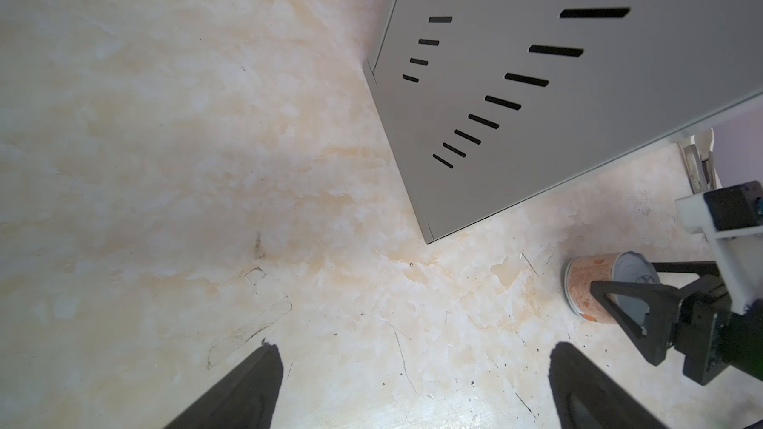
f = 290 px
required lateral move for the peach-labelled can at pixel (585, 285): right
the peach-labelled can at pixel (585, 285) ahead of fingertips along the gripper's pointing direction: 18.7 centimeters
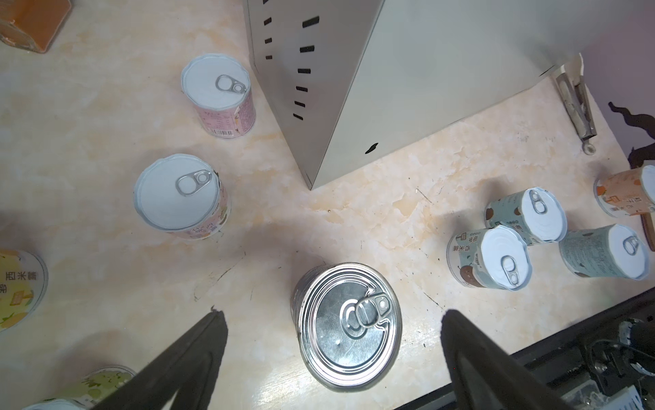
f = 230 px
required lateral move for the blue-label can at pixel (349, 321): right
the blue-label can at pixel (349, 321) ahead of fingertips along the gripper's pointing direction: 6.0 centimeters
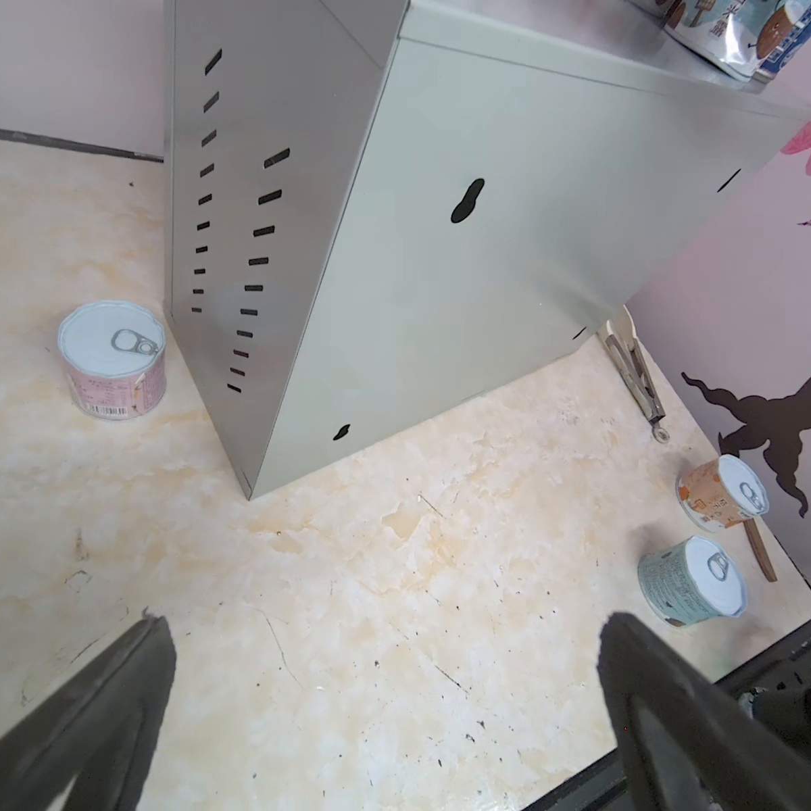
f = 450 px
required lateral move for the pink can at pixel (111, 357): left
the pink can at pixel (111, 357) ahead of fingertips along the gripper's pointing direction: 26.6 centimeters
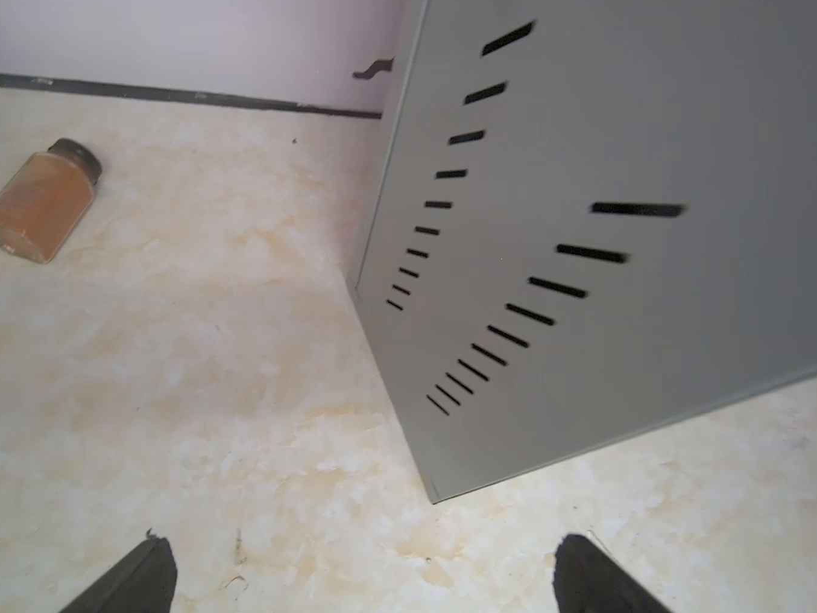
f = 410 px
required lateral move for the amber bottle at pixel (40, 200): left
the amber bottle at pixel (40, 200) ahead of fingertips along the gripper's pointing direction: 30.0 centimeters
